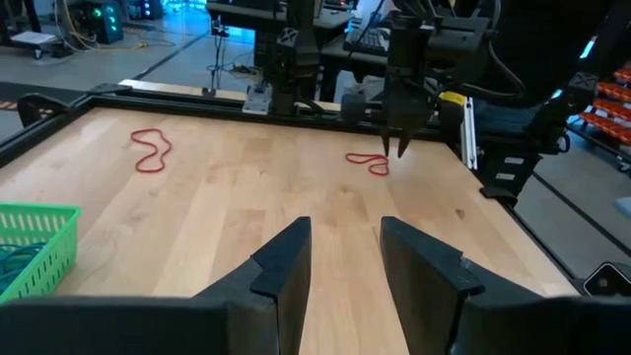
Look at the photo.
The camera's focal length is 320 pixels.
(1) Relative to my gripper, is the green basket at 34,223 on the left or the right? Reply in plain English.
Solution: With respect to the fingers, the green basket at 34,223 is located on the left.
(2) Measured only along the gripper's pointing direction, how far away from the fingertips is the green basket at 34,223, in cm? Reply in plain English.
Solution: The forward offset of the green basket at 34,223 from the gripper's fingertips along the gripper's axis is 16.3 cm.
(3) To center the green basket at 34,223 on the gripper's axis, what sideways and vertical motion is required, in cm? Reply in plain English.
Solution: To center the green basket at 34,223 on the tool axis, the gripper moves 27.3 cm to the left and 8.1 cm down.
